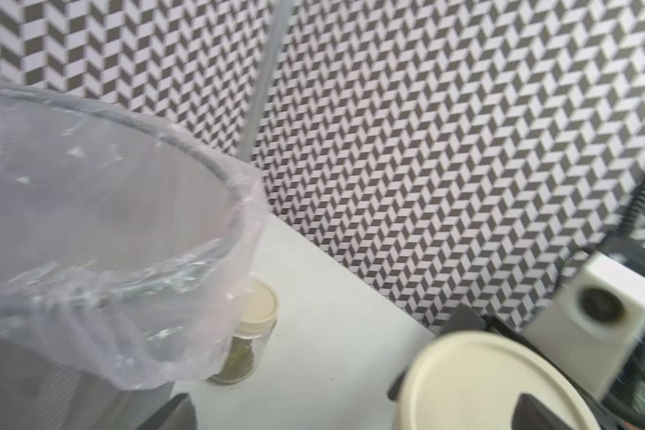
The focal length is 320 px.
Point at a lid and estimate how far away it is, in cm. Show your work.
Pixel: (259, 318)
Edge pixels: (253, 334), (267, 285)
Size in pixels = sqrt((267 - 253)^2 + (334 - 285)^2) = 51 px
Real size: about 6.1 cm
Distance from the camera = focal length * real size / size in pixels = 320 * 6.1 / 51 = 38.3 cm
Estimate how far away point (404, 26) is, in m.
0.651
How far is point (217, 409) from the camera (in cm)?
39.1
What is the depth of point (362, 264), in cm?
79.9
